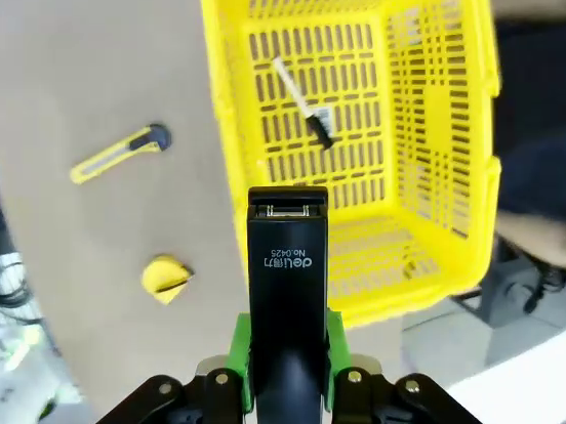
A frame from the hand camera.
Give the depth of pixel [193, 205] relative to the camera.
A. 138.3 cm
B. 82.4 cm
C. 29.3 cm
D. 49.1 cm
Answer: D
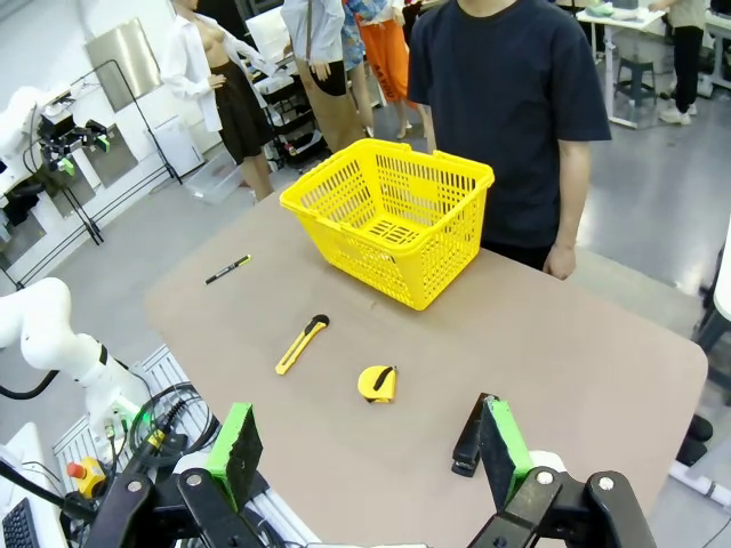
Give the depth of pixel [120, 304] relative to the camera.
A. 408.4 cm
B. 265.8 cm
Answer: B
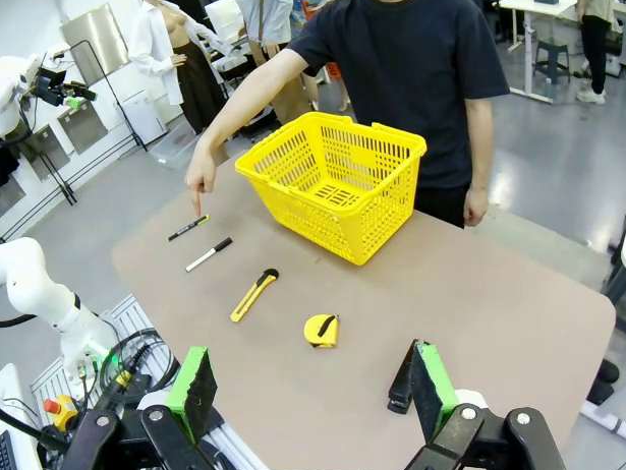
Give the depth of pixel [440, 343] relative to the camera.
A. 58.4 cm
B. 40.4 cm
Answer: A
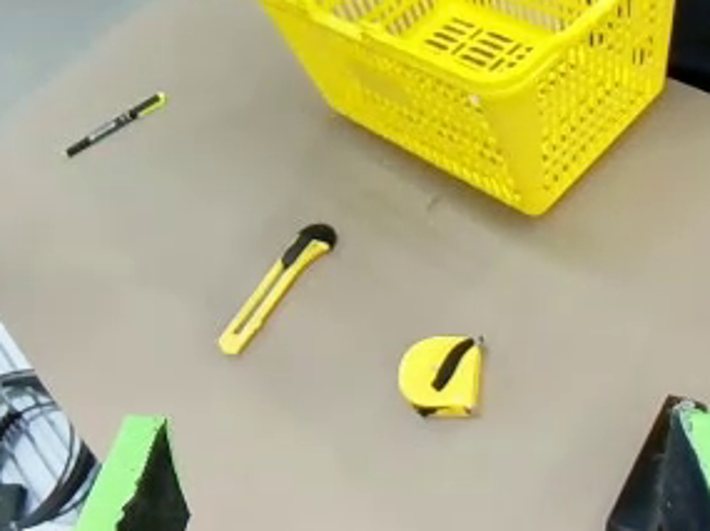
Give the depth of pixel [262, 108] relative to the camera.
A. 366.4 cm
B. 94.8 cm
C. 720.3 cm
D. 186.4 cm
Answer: B
